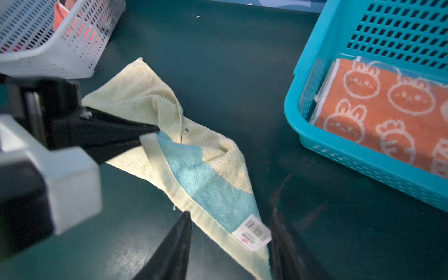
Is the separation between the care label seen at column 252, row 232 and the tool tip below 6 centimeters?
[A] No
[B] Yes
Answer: [A]
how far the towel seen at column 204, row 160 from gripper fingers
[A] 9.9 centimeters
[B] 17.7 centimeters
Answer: [A]
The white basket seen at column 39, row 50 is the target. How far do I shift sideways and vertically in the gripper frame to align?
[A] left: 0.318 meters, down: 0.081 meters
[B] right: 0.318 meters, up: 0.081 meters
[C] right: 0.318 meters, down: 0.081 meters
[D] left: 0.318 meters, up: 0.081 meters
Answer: [D]
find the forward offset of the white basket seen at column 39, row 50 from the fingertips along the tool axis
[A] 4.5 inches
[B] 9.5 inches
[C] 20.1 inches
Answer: [B]
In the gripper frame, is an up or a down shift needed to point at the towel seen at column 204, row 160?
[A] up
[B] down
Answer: [B]
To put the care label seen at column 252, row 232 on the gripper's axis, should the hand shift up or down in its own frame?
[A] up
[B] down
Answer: [B]
